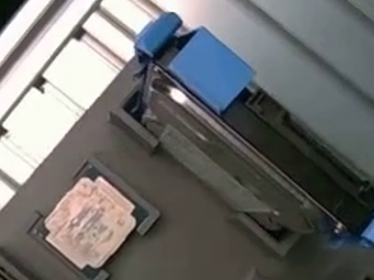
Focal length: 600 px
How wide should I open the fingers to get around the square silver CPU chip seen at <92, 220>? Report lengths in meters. approx. 0.044 m
